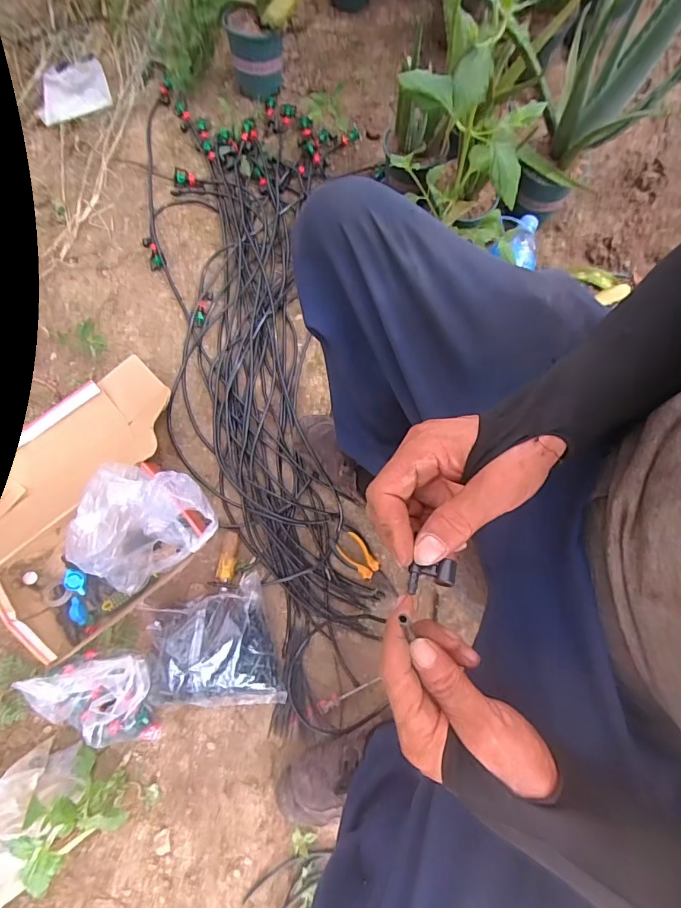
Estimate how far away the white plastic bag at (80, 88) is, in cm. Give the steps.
Edge pixels: (38, 112), (110, 91)
True size ≈ 16.6 cm
Size in pixels = √((110 - 38)² + (112 - 91)²) = 75 px
Focal length ≈ 450 px
Depth = focal length · true size / size in pixels = 450 · 16.6 / 75 = 99.6 cm
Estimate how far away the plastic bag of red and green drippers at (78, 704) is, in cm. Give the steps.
Edge pixels: (14, 690), (146, 660)
True size ≈ 19.8 cm
Size in pixels = √((146 - 14)² + (690 - 660)²) = 135 px
Depth = focal length · true size / size in pixels = 450 · 19.8 / 135 = 66.0 cm
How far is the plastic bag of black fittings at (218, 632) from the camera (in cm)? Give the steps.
Edge pixels: (150, 657), (277, 657)
True size ≈ 19.6 cm
Size in pixels = 277 - 150 = 127 px
Depth = focal length · true size / size in pixels = 450 · 19.6 / 127 = 69.4 cm
